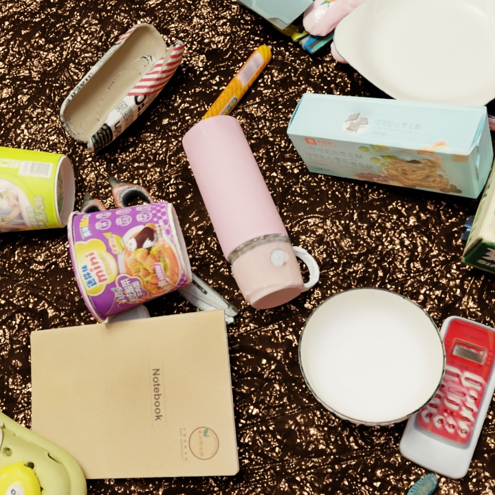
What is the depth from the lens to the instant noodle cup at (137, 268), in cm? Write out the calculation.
Edge pixels: (73, 271), (184, 242)
Real size across the view ~ 11.1 cm
Apparent size = sqrt((184 - 73)**2 + (271 - 242)**2) = 115 px
Focal length ~ 630 px
Depth = focal length * real size / apparent size = 630 * 11.1 / 115 = 60.8 cm
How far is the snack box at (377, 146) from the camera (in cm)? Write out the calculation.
Edge pixels: (289, 136), (492, 153)
Real size across the view ~ 19.2 cm
Apparent size = sqrt((492 - 289)**2 + (153 - 136)**2) = 204 px
Depth = focal length * real size / apparent size = 630 * 19.2 / 204 = 59.3 cm
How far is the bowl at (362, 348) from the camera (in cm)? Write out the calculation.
Edge pixels: (298, 355), (445, 355)
Real size across the view ~ 12.9 cm
Apparent size = 445 - 298 = 147 px
Depth = focal length * real size / apparent size = 630 * 12.9 / 147 = 55.3 cm
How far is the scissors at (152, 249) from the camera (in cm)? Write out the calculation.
Edge pixels: (87, 307), (237, 308)
Real size across the view ~ 15.9 cm
Apparent size = sqrt((237 - 87)**2 + (308 - 307)**2) = 150 px
Depth = focal length * real size / apparent size = 630 * 15.9 / 150 = 66.8 cm
